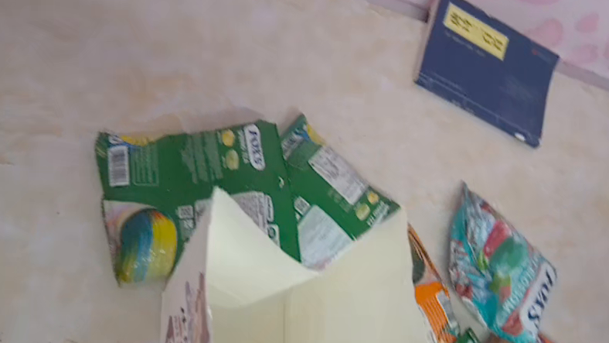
- If a zoomed-in crop is centered on the green snack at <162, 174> and I want it on the dark blue card at <487, 68> instead, which way do I slide the crop, right or left?
- right
- Which way, left or right in the camera's view, would the green snack move if kicked on the side turned away from the dark blue card at <487, 68>?
- right
